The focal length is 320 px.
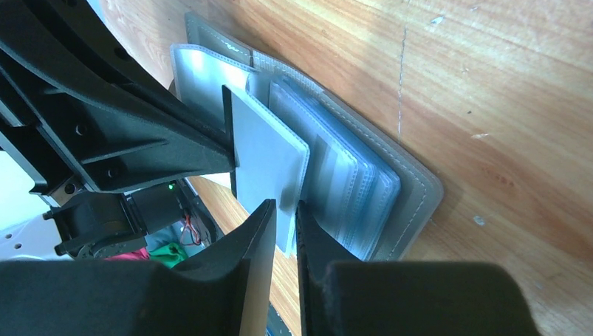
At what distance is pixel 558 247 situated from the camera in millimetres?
77

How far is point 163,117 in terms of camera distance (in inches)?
6.35

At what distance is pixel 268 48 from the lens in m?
0.146

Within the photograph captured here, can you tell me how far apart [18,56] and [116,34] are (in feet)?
1.245

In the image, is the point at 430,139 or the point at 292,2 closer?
the point at 430,139

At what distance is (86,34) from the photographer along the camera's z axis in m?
0.156

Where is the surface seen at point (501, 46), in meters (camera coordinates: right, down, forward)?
(0.046, -0.027, 0.070)

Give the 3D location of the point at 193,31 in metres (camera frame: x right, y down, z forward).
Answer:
(-0.062, -0.083, 0.190)

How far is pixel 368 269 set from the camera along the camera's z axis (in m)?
0.033

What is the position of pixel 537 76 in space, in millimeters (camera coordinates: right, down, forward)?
(51, -19, 67)

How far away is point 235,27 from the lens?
0.163 m

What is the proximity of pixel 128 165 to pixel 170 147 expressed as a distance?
0.118 ft

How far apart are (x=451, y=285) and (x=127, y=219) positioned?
1.412 feet

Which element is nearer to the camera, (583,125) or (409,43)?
(583,125)

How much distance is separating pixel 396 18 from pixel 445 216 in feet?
0.202

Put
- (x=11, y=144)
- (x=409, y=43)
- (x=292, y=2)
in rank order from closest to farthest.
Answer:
(x=409, y=43) < (x=292, y=2) < (x=11, y=144)

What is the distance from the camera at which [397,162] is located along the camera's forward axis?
103 millimetres

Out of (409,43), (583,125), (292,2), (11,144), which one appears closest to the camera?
(583,125)

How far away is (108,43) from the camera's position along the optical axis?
0.165 meters

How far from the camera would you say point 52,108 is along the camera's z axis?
15.1 centimetres

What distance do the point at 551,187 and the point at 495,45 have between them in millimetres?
35

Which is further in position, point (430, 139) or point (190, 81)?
point (190, 81)

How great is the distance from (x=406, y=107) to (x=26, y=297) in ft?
0.310
